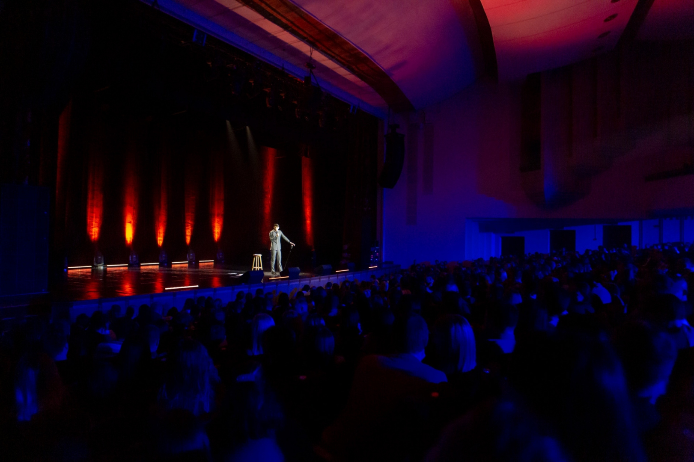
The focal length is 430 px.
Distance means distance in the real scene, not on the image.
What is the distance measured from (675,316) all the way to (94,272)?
42.1 ft

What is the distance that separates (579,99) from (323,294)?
11158mm

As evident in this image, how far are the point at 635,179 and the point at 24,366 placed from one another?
14.4 metres

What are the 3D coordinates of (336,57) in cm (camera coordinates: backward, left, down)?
(-1116, 27, -451)

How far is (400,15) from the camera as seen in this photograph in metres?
9.41

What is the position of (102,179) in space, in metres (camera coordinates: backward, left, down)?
(-12.48, 7.13, -1.52)

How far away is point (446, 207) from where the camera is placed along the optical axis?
50.8ft

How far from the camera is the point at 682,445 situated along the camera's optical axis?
1259 millimetres

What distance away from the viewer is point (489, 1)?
28.2 ft

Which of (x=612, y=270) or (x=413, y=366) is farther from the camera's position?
(x=612, y=270)

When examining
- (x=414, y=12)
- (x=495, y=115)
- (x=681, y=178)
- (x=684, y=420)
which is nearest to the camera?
(x=684, y=420)

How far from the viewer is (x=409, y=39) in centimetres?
1049

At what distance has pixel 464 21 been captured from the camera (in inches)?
409

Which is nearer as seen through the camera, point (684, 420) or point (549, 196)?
point (684, 420)

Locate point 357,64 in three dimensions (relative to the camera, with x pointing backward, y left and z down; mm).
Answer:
(-11586, -278, -4500)

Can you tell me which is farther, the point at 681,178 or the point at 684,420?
the point at 681,178

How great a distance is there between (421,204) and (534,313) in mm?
13257

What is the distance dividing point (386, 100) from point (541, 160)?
5390mm

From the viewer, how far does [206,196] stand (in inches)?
610

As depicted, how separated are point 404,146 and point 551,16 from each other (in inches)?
265

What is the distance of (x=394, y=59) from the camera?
37.3 feet

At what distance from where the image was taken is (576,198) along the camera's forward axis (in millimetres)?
13391

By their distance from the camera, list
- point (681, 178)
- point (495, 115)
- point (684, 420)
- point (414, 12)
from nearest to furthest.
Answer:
point (684, 420)
point (414, 12)
point (681, 178)
point (495, 115)
